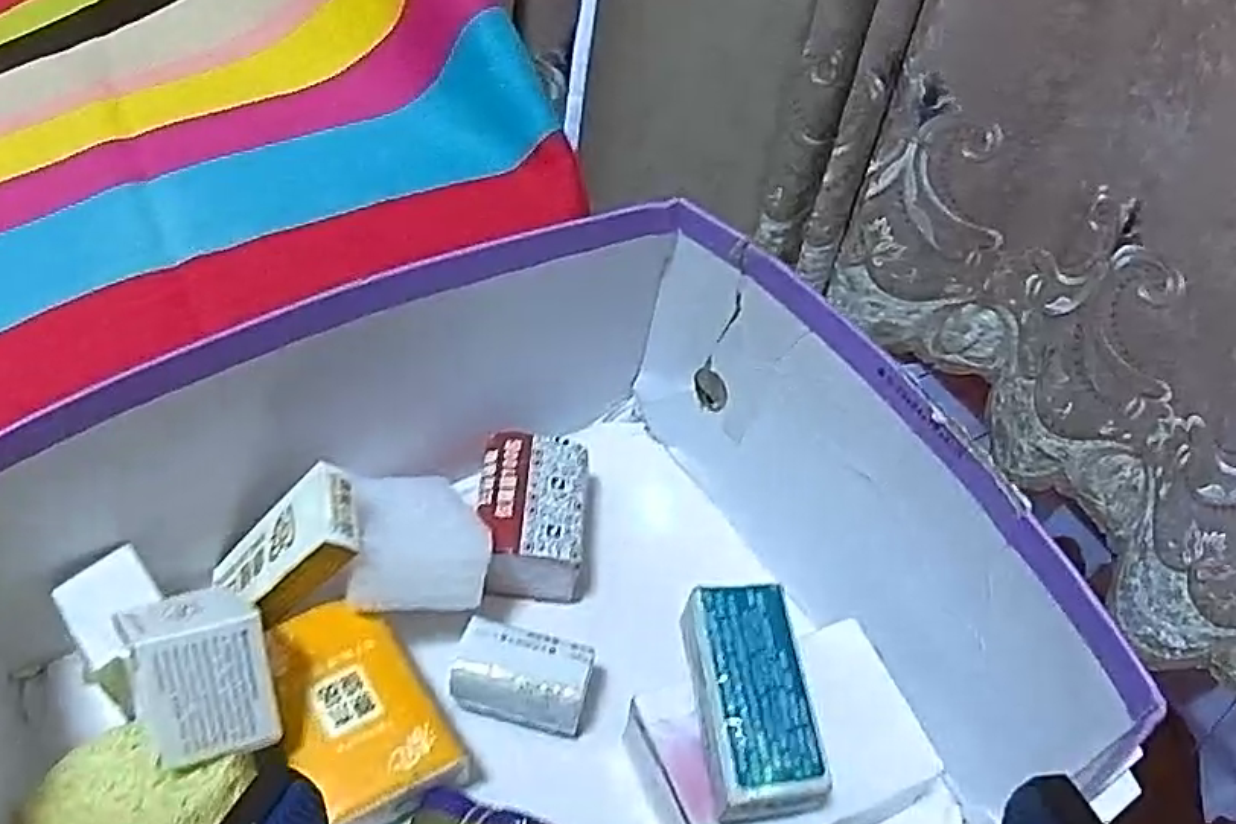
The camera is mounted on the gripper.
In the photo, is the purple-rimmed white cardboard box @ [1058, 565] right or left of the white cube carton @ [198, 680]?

right

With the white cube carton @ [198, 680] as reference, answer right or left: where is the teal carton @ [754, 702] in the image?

right

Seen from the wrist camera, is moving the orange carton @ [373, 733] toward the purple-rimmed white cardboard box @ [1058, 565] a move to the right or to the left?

right

